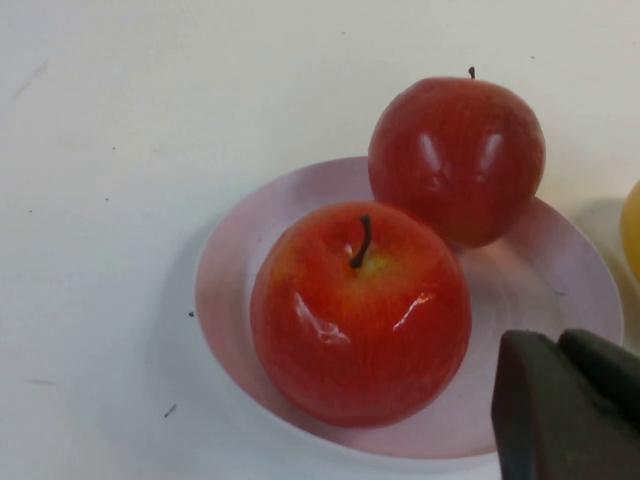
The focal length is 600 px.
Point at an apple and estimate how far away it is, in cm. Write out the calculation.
Location: (361, 304)
Opposite edges: (306, 411), (415, 219)
Size in pixels = √((415 - 306)² + (411 - 219)²) = 221 px
True size ≈ 7.6 cm
Depth = focal length × true size / size in pixels = 600 × 7.6 / 221 = 20.6 cm
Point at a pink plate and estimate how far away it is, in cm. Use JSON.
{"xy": [543, 280], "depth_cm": 28.9}
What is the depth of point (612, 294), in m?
0.262
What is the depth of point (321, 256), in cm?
19.8
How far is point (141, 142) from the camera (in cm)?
38.7
